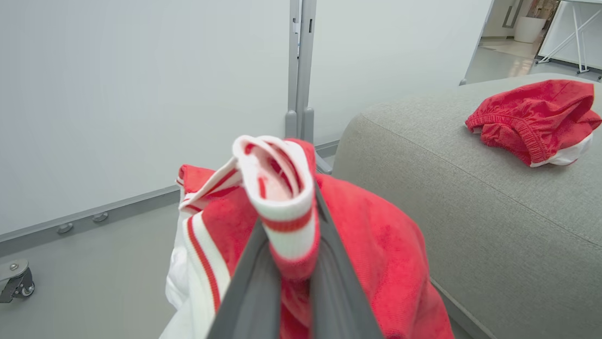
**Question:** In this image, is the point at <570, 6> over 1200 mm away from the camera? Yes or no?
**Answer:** Yes

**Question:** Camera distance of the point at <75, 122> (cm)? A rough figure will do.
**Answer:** 54

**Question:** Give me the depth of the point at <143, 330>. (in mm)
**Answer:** 502

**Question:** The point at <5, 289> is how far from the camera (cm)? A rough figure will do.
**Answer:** 48

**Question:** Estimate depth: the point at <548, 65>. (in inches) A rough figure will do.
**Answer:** 118

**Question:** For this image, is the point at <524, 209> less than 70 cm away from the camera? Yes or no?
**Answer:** Yes

